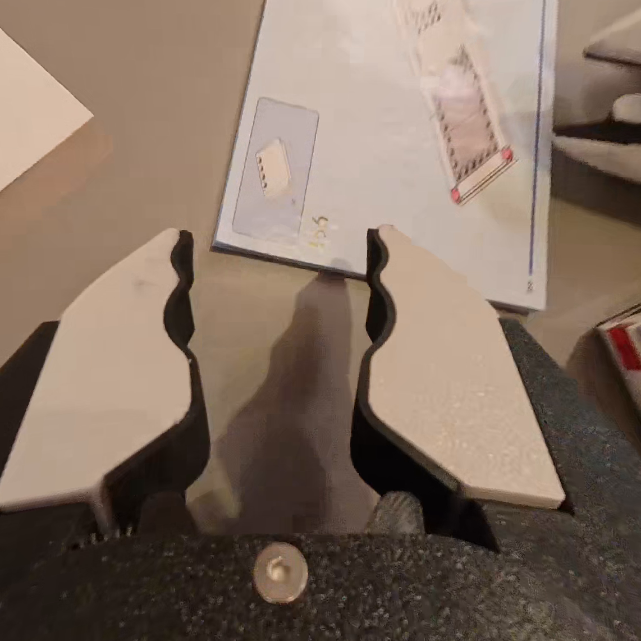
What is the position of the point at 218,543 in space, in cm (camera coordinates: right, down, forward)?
(-1.2, 2.5, 5.5)

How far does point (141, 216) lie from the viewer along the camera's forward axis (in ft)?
0.494

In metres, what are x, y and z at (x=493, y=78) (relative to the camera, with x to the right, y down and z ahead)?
(0.073, -0.103, 0.186)

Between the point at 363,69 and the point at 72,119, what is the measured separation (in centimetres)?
11.3

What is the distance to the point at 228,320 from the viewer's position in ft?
0.512

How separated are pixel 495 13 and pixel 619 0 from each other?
75 millimetres

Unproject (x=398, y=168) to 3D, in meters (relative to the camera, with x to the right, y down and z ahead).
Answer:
(0.030, -0.060, 0.173)

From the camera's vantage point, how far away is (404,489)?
0.075 metres

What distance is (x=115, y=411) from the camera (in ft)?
0.237

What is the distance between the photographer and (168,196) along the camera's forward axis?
0.502ft

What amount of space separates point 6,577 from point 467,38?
0.731ft

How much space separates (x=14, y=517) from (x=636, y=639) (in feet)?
0.241

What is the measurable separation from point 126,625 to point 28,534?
0.020 meters

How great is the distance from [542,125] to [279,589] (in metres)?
0.201

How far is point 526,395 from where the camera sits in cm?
8.0

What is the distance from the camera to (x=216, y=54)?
6.32 inches

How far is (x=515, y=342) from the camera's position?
0.295ft

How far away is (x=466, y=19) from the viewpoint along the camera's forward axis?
18.5cm
